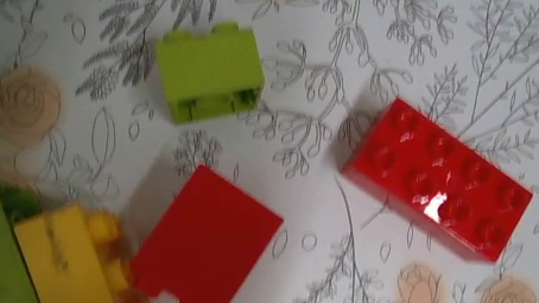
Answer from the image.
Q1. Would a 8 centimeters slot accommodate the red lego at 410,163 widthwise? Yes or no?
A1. yes

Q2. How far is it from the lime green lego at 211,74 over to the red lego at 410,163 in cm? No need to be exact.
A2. 8 centimeters

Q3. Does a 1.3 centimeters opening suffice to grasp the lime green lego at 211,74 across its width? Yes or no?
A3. no

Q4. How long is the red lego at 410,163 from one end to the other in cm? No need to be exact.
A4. 6 centimeters

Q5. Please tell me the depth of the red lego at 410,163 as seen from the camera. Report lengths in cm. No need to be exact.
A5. 16 centimeters

